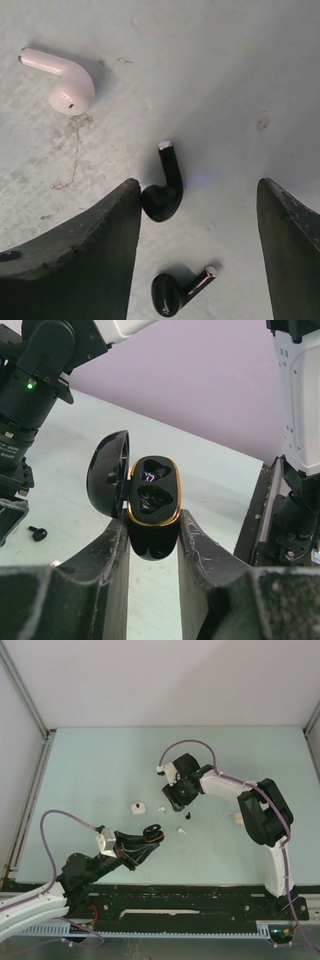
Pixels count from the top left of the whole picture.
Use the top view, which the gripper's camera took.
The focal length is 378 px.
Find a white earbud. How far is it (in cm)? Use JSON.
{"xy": [76, 86], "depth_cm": 13.2}
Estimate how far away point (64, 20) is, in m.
0.134
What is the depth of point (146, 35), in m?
0.133
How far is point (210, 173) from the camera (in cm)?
15.1
